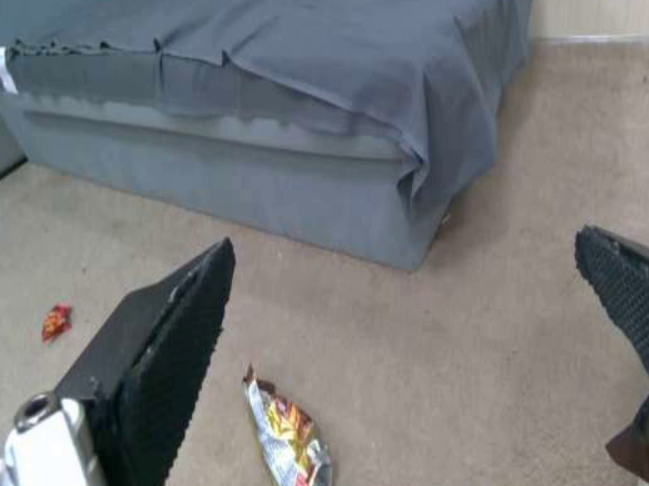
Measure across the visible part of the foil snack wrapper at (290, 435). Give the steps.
Physical span ≈ 7.8 cm
Edge pixels: (261, 445), (317, 426)
Span in the image = √((317 - 261)² + (445 - 426)²) = 59 px
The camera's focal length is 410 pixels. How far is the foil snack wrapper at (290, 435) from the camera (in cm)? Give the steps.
Distance from the camera = focal length × physical span / span in the image = 410 × 7.8 / 59 = 54.2 cm
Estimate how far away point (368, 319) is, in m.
0.644
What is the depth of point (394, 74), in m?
0.509
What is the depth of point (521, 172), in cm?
82.8
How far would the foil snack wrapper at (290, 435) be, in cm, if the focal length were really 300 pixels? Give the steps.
Distance from the camera = focal length × physical span / span in the image = 300 × 7.8 / 59 = 39.7 cm
